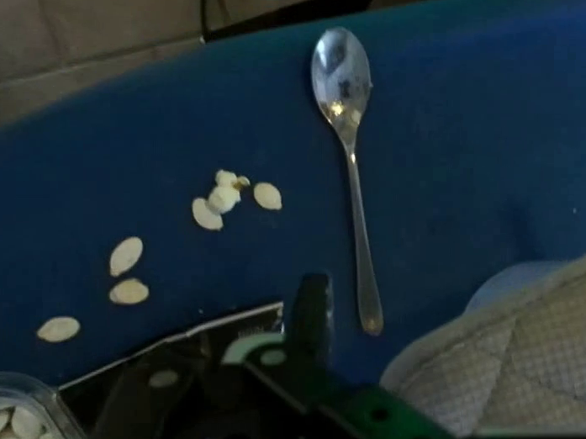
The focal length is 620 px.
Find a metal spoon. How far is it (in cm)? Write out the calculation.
Location: (356, 185)
Edges: (332, 29), (382, 329)
Apparent size = √((382 − 332)² + (329 − 29)²) = 304 px
Real size ≈ 17.5 cm
Distance = focal length × real size ÷ apparent size = 620 × 17.5 ÷ 304 = 35.7 cm
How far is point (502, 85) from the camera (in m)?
0.369
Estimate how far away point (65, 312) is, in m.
0.336
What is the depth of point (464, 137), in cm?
36.8
